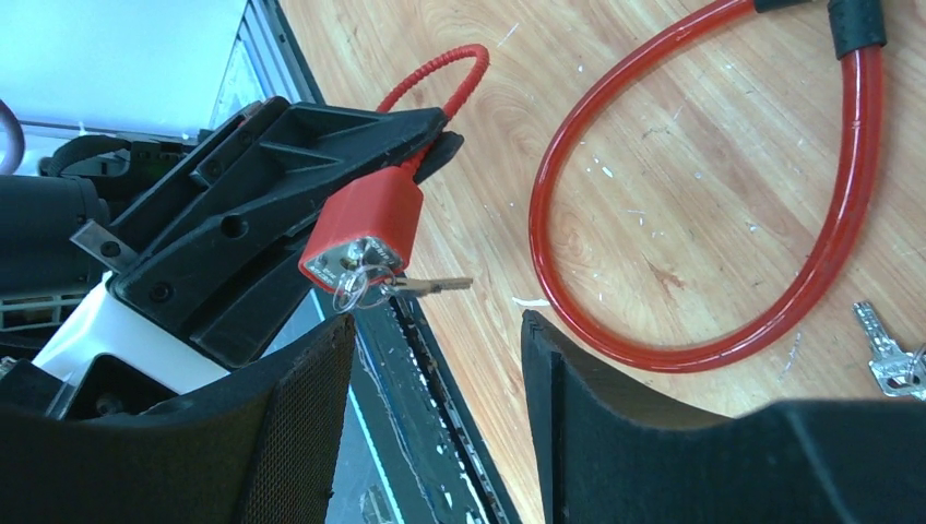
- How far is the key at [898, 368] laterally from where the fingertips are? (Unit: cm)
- 19.4 cm to the right
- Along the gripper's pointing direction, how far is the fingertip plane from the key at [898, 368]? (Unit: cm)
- 1.2 cm
